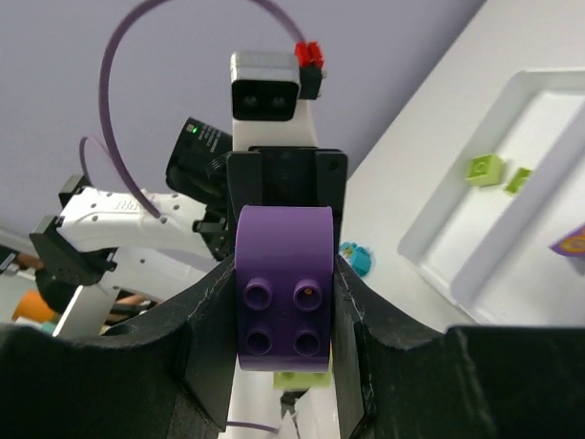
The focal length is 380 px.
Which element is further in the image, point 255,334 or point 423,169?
point 423,169

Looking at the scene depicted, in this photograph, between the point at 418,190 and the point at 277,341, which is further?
the point at 418,190

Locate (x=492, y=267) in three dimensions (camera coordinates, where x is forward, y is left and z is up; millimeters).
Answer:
(392, -213, -51)

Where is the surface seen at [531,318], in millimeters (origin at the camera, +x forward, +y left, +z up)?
(337, -219, -91)

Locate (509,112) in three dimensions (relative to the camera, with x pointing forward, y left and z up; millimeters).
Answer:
(457, -271, 134)

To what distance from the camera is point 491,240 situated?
1.248 ft

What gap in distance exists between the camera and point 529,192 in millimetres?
368

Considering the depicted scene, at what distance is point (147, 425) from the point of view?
0.061 m

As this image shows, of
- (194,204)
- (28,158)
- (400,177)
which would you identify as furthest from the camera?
(28,158)

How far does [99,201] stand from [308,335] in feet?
1.300

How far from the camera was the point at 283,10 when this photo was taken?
0.648 metres

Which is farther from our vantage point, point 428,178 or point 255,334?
point 428,178

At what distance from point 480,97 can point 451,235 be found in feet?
0.741

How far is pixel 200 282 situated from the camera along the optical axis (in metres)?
0.109

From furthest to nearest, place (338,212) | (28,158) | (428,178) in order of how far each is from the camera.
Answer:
1. (28,158)
2. (428,178)
3. (338,212)

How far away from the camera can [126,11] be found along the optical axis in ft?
2.103

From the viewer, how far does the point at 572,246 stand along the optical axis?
0.986ft

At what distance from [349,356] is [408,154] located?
0.608 metres

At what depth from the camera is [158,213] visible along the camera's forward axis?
16.21 inches

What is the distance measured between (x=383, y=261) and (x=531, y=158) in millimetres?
244

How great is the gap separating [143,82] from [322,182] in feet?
1.938

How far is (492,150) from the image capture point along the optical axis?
0.469 metres

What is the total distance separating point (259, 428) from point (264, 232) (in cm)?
63.3
